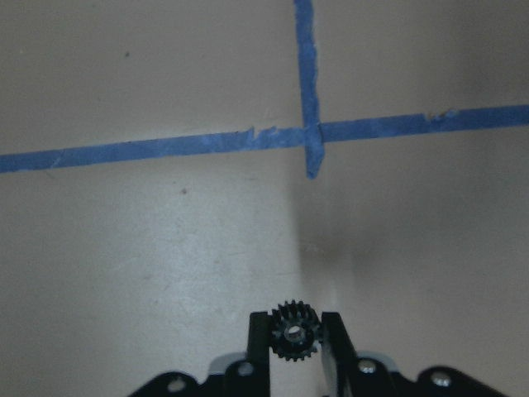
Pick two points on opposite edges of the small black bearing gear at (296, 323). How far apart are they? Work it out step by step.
Real size ≈ 2.3 cm
Opposite edges: (296, 302), (296, 361)
Size in pixels = 361 - 302 = 59 px
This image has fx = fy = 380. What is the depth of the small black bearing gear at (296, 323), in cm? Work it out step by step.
Depth = focal length × real size / size in pixels = 380 × 2.3 / 59 = 14.8 cm
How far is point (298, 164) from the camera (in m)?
0.197
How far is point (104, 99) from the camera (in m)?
0.205
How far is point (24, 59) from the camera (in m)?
0.208
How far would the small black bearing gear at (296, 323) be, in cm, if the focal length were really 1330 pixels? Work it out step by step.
Depth = focal length × real size / size in pixels = 1330 × 2.3 / 59 = 51.8 cm
